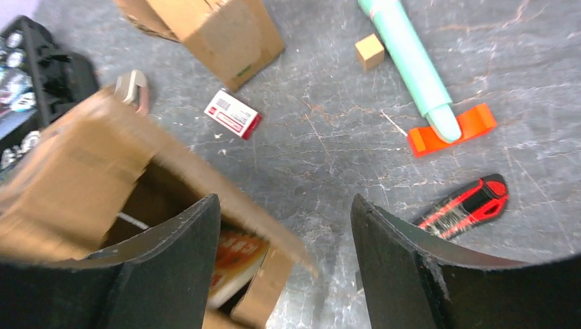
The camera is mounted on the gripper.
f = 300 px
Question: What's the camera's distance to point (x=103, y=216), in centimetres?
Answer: approx. 15.1 centimetres

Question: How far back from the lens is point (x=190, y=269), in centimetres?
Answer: approx. 10.1 centimetres

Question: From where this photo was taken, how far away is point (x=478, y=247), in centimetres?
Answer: approx. 28.2 centimetres

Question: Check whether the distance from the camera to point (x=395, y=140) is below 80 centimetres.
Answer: yep

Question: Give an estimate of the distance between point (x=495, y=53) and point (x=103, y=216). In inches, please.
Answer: approx. 15.3 inches

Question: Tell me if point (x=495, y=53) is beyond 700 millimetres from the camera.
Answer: nope

